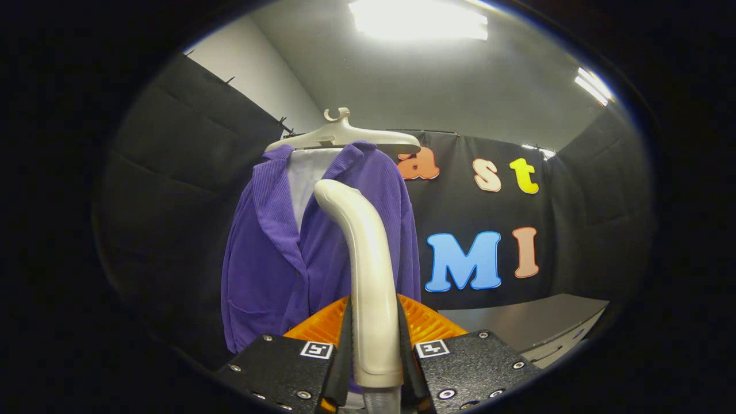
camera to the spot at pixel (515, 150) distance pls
about 896 mm
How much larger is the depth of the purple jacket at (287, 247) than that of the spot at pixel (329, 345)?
about 191 mm
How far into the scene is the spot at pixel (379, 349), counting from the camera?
about 82 mm
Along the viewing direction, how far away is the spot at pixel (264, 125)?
about 926 mm
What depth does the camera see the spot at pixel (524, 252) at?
about 691 mm
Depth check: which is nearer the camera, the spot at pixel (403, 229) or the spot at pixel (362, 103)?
the spot at pixel (403, 229)
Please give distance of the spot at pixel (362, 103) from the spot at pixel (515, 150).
about 2109 mm
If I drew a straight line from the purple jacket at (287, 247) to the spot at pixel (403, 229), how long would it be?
about 182 mm
